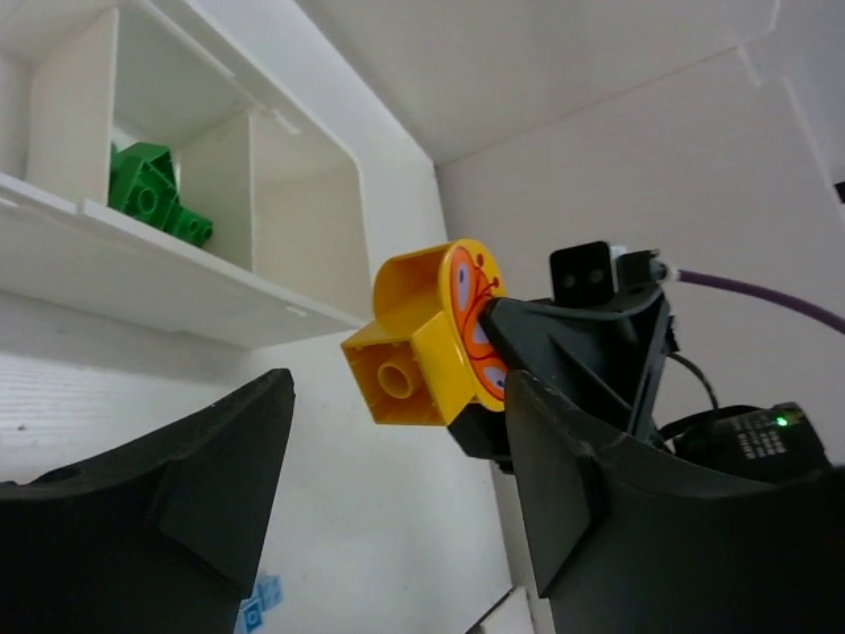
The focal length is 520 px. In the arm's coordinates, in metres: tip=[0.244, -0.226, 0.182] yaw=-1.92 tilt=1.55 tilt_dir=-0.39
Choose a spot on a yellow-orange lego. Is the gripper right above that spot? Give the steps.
Yellow-orange lego: pixel (424, 362)
Where the gripper would land: (34, 482)
Error right in the picture ≈ 0.003 m
Error up in the picture ≈ 0.006 m
Picture right, in the arm's axes = (cos(yaw), sin(yaw)) = (cos(-1.92), sin(-1.92)) = (-0.342, -0.940)
Picture up, in the arm's axes = (-sin(yaw), cos(yaw)) = (0.940, -0.342)
Move = error right × picture right + error up × picture up = 0.003 × (-0.342, -0.940) + 0.006 × (0.940, -0.342) = (0.005, -0.005) m
Target = tip + move = (0.244, -0.226) + (0.005, -0.005) = (0.249, -0.231) m
Length of the move = √(0.005² + (-0.005)²) = 0.007 m
Lined up (within 0.02 m)? 0.007 < 0.02, so yes
